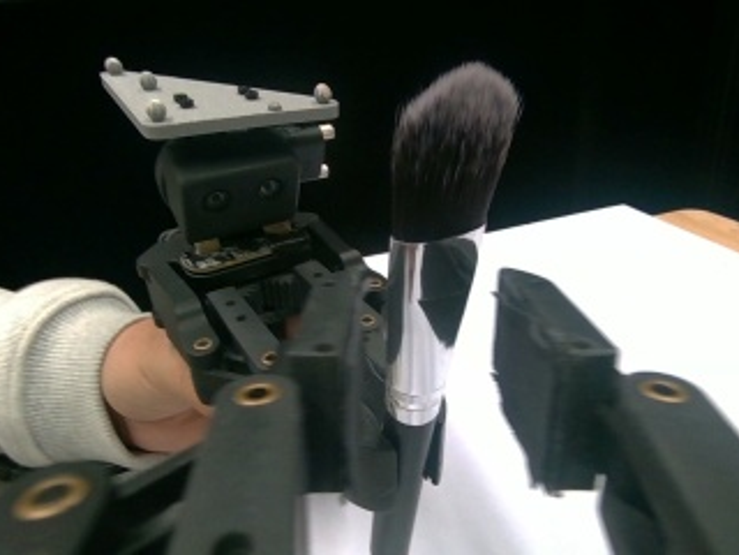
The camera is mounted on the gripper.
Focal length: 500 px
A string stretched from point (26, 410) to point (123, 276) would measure 0.854 m.
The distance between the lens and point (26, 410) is 0.238 m.
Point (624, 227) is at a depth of 0.523 m.
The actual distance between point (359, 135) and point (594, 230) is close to 0.616 m.
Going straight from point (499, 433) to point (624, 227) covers 0.338 m.
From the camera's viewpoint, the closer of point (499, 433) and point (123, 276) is point (499, 433).
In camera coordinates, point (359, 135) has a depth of 1.028 m.
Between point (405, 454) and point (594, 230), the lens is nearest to point (405, 454).
